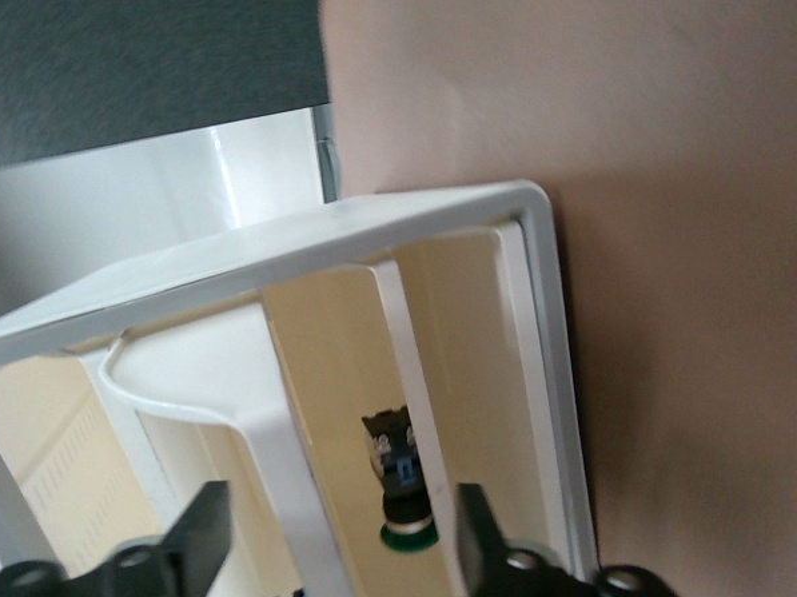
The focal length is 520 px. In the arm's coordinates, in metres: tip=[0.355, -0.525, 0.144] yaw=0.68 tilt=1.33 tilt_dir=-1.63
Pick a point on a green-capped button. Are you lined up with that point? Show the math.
Green-capped button: at (405, 502)
Spot straight below the gripper: (712, 378)
Gap right in the image ≈ -0.039 m
Gap up in the image ≈ -0.126 m
Image right, in the arm's axes = (cos(yaw), sin(yaw)) = (cos(0.68), sin(0.68)) = (0.778, 0.629)
Image up, in the arm's axes = (-sin(yaw), cos(yaw)) = (-0.629, 0.778)
Move = gap right × image right + gap up × image up = -0.039 × (0.778, 0.629) + (-0.126) × (-0.629, 0.778) = (0.049, -0.123) m
New position = tip + move = (0.355, -0.525) + (0.049, -0.123) = (0.404, -0.648) m
Length of the move = √(0.049² + (-0.123)²) = 0.132 m
Lined up (within 0.02 m)? 0.132 ≥ 0.02, so no
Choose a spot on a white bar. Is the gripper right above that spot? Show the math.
White bar: at (291, 453)
Spot straight below the gripper: (712, 378)
Gap right in the image ≈ -0.027 m
Gap up in the image ≈ 0.002 m
Image right, in the arm's axes = (cos(yaw), sin(yaw)) = (cos(0.68), sin(0.68)) = (0.778, 0.629)
Image up, in the arm's axes = (-sin(yaw), cos(yaw)) = (-0.629, 0.778)
Move = gap right × image right + gap up × image up = -0.027 × (0.778, 0.629) + 0.002 × (-0.629, 0.778) = (-0.022, -0.015) m
New position = tip + move = (0.355, -0.525) + (-0.022, -0.015) = (0.333, -0.540) m
Length of the move = √((-0.022)² + (-0.015)²) = 0.027 m
Lined up (within 0.02 m)? 0.027 ≥ 0.02, so no
